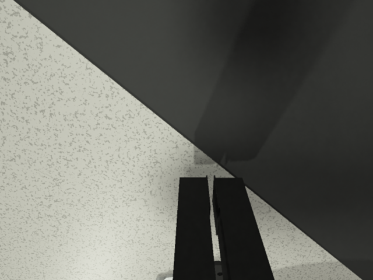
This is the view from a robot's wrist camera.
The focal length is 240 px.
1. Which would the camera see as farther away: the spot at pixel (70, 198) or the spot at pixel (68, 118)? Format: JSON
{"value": "spot at pixel (70, 198)"}
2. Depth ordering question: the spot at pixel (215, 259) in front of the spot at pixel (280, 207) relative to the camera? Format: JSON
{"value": false}
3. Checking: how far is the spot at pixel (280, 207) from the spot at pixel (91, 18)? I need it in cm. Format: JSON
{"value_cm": 13.2}
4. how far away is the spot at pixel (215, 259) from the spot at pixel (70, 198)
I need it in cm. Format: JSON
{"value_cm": 9.9}
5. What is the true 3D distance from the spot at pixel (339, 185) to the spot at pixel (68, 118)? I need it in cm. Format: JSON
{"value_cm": 14.3}
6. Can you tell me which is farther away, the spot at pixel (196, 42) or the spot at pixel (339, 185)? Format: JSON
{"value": "spot at pixel (339, 185)"}
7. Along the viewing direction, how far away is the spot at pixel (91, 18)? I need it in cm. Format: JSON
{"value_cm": 8.9}
